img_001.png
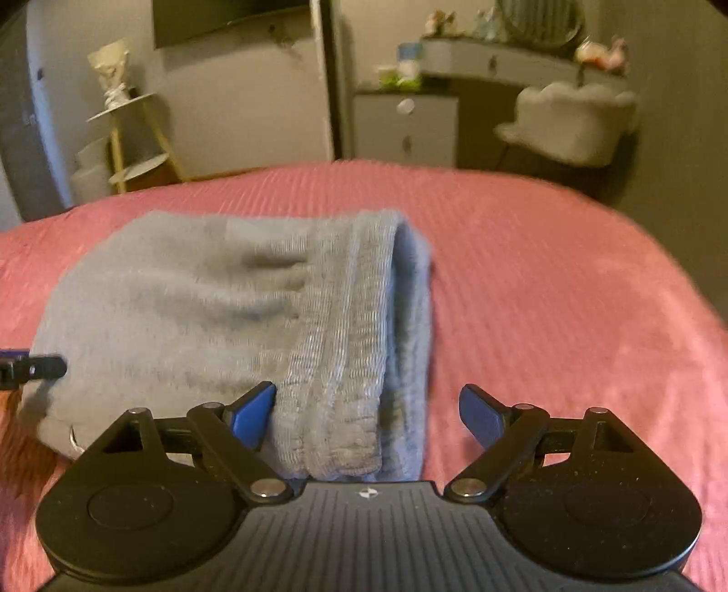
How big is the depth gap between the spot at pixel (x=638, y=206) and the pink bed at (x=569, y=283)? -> My estimate is 74.8 cm.
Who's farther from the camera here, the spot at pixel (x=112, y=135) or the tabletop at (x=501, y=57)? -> The spot at pixel (x=112, y=135) lies farther out.
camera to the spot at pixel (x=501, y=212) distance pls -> It's roughly 38.1 cm from the lens.
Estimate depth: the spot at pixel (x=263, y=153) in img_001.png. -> Somewhere near 187.1 cm.
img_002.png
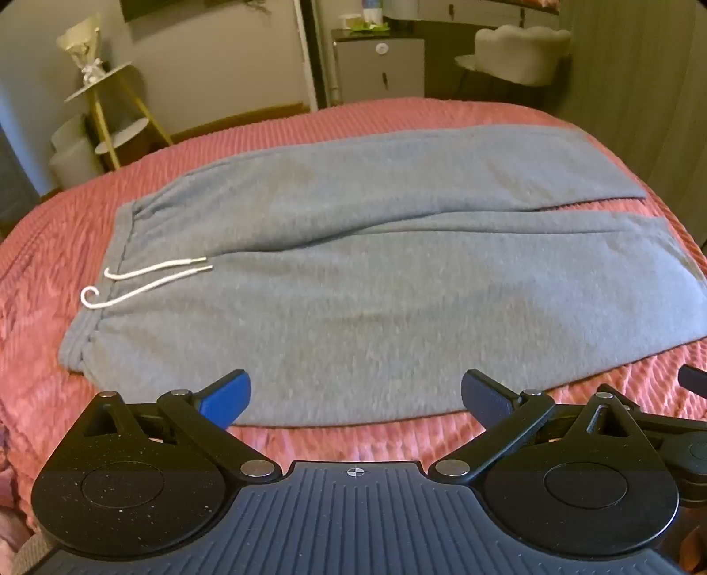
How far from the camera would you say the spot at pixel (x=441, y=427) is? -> The depth is 28.0 cm.
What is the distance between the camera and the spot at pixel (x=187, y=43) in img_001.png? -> I'd say 138.0 cm.
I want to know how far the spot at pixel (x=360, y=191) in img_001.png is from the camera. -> The spot at pixel (x=360, y=191) in img_001.png sits about 42.0 cm away.
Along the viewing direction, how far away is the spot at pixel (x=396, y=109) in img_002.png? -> Depth: 62.8 cm.
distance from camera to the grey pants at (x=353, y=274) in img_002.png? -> About 38.7 cm from the camera.
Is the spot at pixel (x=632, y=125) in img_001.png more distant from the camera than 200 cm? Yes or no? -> No
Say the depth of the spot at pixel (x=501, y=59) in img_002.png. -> About 112.9 cm.
